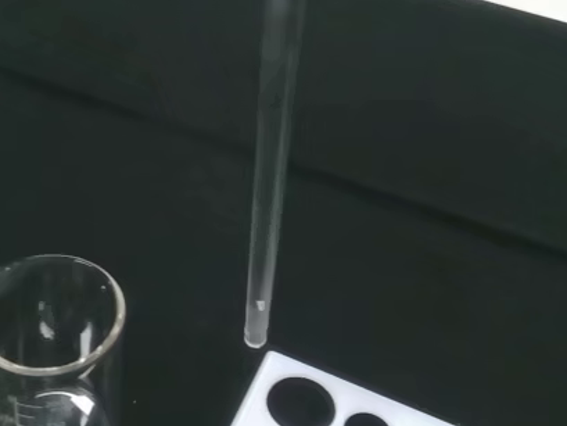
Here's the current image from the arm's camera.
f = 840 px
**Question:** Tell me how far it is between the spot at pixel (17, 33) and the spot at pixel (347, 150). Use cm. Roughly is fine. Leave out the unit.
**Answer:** 29

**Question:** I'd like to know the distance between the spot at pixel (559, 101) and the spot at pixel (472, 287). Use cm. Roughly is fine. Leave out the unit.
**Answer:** 25

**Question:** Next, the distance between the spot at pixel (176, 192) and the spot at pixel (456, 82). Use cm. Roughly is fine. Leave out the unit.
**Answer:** 28

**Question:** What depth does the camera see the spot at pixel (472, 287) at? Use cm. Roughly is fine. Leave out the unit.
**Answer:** 55

